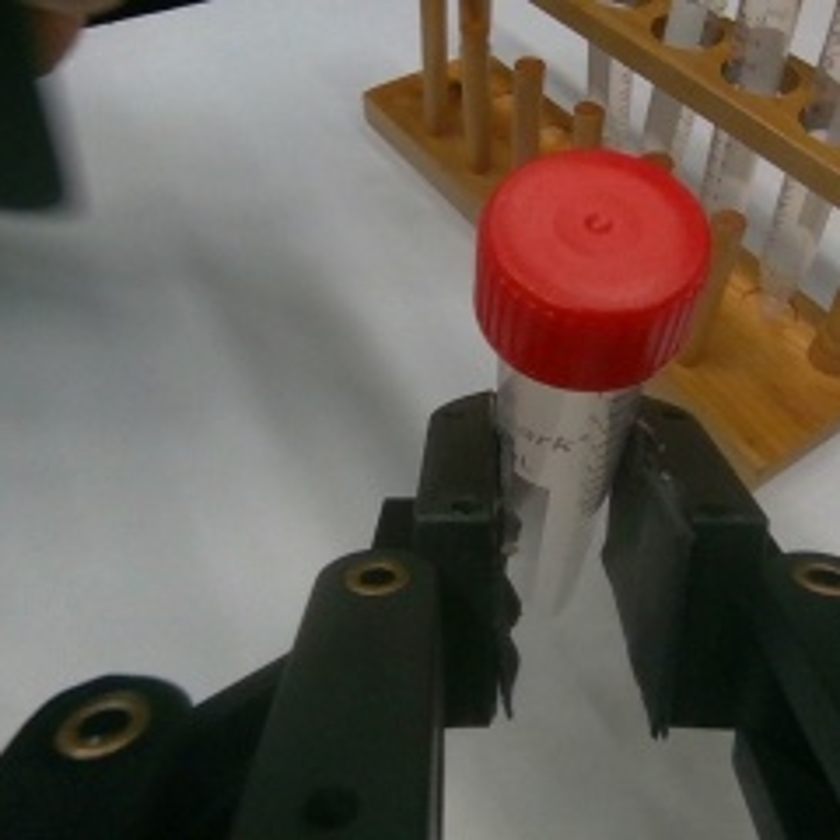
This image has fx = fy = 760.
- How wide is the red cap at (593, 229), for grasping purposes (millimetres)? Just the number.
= 17
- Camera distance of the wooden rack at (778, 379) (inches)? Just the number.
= 9.6
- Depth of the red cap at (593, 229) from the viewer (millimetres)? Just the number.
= 56
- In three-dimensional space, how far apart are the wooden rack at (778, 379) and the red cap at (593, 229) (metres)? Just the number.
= 0.207
